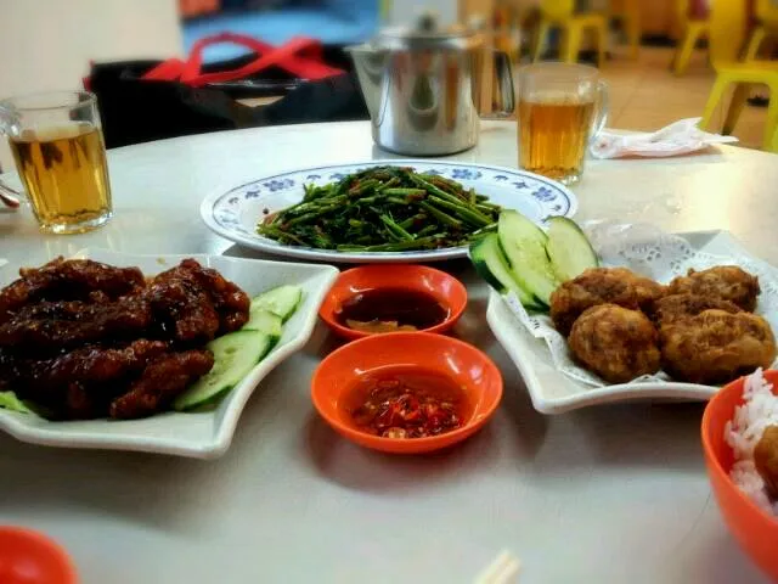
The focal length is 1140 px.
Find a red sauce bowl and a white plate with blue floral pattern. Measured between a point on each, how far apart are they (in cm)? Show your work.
Red sauce bowl: at (406, 357), depth: about 68.2 cm
White plate with blue floral pattern: at (288, 192), depth: about 92.3 cm
Offset in the image plane: about 15.1 cm
Depth offset = 92.3 - 68.2 = 24.1 cm
Distance = sqrt(offset in the image plane^2 + depth offset^2) = sqrt(15.1^2 + 24.1^2) = 28.4 cm
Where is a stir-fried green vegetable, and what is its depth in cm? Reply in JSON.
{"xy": [383, 213], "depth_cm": 84.6}
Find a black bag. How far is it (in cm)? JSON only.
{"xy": [221, 90], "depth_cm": 127.7}
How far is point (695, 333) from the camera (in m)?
0.636
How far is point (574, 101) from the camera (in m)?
0.960
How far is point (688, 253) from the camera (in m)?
0.761
